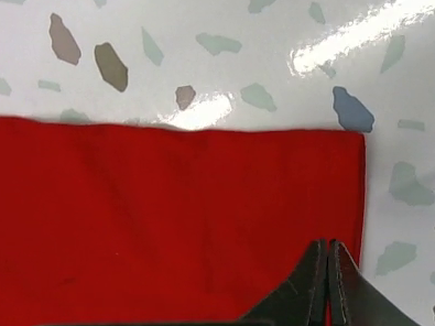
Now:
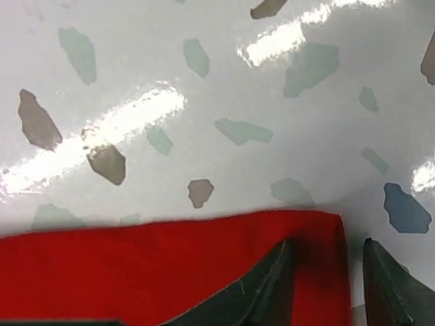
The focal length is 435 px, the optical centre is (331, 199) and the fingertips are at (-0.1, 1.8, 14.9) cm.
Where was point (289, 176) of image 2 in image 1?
[256, 82]
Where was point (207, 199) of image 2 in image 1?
[190, 103]
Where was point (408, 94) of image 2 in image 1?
[348, 7]
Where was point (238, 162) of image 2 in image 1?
[214, 70]
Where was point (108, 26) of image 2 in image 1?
out of view
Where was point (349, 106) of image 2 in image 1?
[301, 19]
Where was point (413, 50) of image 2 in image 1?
out of view
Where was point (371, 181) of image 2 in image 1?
[322, 85]
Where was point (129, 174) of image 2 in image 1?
[130, 82]
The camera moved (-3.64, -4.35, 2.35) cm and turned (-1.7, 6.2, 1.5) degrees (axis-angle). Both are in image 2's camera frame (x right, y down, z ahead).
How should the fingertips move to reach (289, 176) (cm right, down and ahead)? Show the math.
Same point in image 1: (256, 82)
Lens distortion: small
Corrected for the turn = (256, 82) rotated by (1.7, -6.2, -1.5) degrees = (202, 68)
Parallax in y = 68 - 176 = -108 px
Pixels from centre = 68 - 199 = -131 px
Depth = (focal length * move down - pixels from centre * move ahead) / parallax = (435 * (-4.35) - (-131) * 2.35) / (-108) = (-1892.25 - (-307.85)) / (-108) = -1584.4 / (-108) = 14.7 cm
Right of the camera = (x - centre x) * depth / focal length = (289 - 331) * 14.7 / 435 = -1.4 cm
Down from the camera = (y - centre y) * depth / focal length = (176 - 199) * 14.7 / 435 = -0.8 cm
From the fingertips = (right, down, depth) - fingertips = (-1.4, -0.8, 14.7) - (-0.1, 1.8, 14.9) = (-1.3, -2.6, -0.2) cm
Would closing now pinch that exact spot? no
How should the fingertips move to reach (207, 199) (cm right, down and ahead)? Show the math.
Same point in image 1: (190, 103)
Lens distortion: small
Corrected for the turn = (190, 103) rotated by (1.7, -6.2, -1.5) degrees = (132, 89)
Parallax in y = 89 - 199 = -110 px
Pixels from centre = 89 - 199 = -110 px
Depth = (focal length * move down - pixels from centre * move ahead) / parallax = (435 * (-4.35) - (-110) * 2.35) / (-110) = (-1892.25 - (-258.5)) / (-110) = -1633.75 / (-110) = 14.9 cm
Right of the camera = (x - centre x) * depth / focal length = (207 - 331) * 14.9 / 435 = -4.2 cm
Down from the camera = (y - centre y) * depth / focal length = (199 - 199) * 14.9 / 435 = 0.0 cm
From the fingertips = (right, down, depth) - fingertips = (-4.2, 0.0, 14.9) - (-0.1, 1.8, 14.9) = (-4.1, -1.8, 0.0) cm
Would closing now pinch that exact spot? maybe
